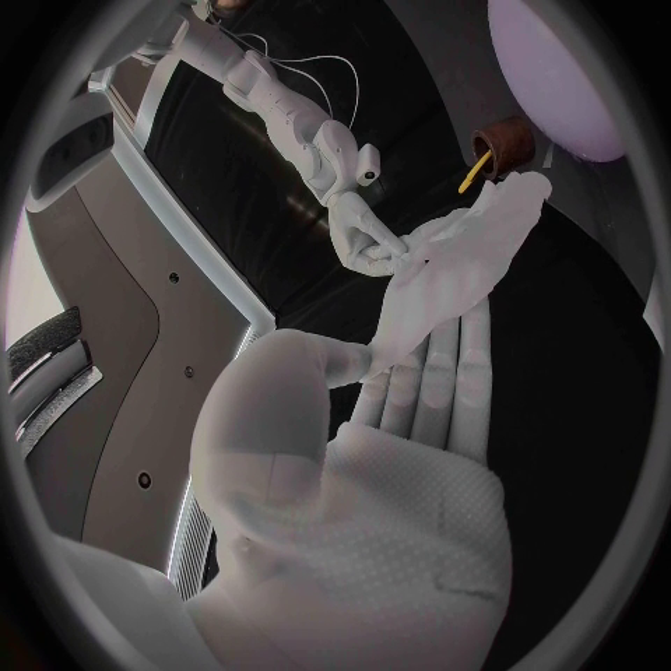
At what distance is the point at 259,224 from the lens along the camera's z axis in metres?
1.116

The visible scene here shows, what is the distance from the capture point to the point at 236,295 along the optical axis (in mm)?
1292

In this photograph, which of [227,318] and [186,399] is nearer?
[186,399]

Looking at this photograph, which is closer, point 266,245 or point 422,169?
point 422,169

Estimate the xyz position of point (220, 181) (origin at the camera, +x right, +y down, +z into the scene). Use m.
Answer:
(-0.782, -0.812, 0.940)

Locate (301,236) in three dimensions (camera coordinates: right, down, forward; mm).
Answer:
(-250, -511, 1143)

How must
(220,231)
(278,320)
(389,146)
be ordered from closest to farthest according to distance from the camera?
(389,146)
(220,231)
(278,320)

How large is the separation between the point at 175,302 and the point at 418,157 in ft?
5.223

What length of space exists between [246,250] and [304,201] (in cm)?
54.2

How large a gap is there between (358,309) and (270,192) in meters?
0.791

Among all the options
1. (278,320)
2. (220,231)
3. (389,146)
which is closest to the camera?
(389,146)

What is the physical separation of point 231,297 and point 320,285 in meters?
0.669

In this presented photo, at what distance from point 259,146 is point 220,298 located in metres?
0.841

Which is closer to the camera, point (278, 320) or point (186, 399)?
point (186, 399)

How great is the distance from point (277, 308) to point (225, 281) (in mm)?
450

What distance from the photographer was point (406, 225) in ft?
3.149

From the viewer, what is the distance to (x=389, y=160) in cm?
86.2

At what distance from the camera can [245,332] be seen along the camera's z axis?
1285 millimetres

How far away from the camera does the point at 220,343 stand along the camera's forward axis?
1.120 metres

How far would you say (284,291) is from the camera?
4.612 ft

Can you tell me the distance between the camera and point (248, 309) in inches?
52.86

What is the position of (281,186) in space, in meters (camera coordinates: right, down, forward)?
(-0.346, -0.711, 0.966)

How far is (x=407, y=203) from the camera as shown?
980mm
